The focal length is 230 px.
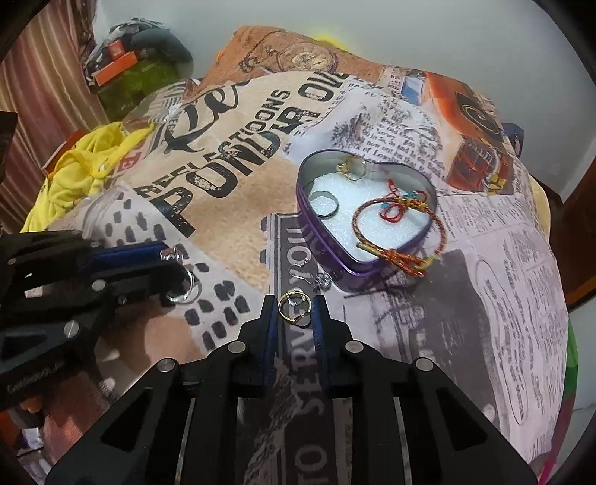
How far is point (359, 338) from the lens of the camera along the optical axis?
0.377ft

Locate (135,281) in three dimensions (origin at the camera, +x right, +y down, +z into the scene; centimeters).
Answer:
(-7.5, 1.7, 9.2)

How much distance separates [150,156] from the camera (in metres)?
0.197

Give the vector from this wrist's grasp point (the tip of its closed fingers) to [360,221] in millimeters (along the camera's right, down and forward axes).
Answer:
(43, -52, 12)

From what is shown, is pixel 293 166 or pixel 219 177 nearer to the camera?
pixel 219 177

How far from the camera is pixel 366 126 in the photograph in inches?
7.98

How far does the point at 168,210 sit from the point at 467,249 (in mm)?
221

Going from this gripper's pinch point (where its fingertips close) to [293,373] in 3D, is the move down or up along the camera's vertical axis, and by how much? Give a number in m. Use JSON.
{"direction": "down", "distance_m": 0.029}

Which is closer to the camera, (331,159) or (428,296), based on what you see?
(428,296)

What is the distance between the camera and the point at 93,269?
0.092 metres

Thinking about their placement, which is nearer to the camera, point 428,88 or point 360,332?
point 360,332

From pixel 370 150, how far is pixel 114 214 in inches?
8.73

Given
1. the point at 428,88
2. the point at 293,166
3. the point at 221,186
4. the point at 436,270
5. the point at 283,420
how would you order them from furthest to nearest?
the point at 428,88
the point at 293,166
the point at 221,186
the point at 436,270
the point at 283,420

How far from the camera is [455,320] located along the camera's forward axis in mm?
111

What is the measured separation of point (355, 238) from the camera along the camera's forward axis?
0.125 meters

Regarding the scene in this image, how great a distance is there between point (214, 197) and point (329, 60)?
44.4cm

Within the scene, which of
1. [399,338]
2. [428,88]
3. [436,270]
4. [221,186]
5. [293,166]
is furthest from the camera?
[428,88]

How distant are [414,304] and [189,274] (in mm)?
136

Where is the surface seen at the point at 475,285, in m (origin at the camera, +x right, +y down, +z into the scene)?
(0.132, 0.028, 0.123)

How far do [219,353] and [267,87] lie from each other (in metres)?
0.287

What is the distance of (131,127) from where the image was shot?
26.77 inches

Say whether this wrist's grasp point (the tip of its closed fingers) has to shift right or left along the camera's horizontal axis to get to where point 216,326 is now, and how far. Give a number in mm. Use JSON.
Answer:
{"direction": "left", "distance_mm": 41}

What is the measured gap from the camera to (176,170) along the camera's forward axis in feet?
0.580

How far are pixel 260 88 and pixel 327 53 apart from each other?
0.942 feet

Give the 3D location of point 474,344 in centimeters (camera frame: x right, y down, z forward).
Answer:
(11.4, 6.1, 9.9)

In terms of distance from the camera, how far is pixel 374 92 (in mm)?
209

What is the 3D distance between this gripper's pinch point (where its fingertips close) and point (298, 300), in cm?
0.8
